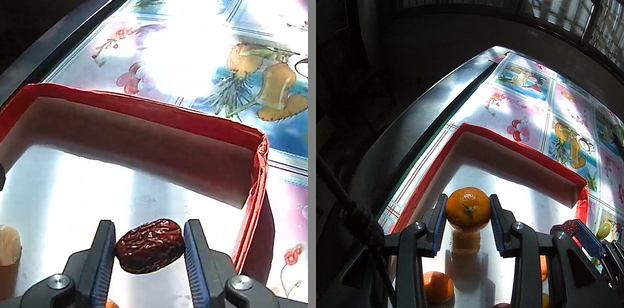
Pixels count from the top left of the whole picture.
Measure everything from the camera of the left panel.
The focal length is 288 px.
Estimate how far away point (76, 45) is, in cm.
31.2
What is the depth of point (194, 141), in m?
0.181
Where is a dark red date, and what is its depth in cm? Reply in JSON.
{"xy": [149, 246], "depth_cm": 11.0}
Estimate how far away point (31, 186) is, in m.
0.200
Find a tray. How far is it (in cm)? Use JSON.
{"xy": [257, 167], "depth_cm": 14.4}
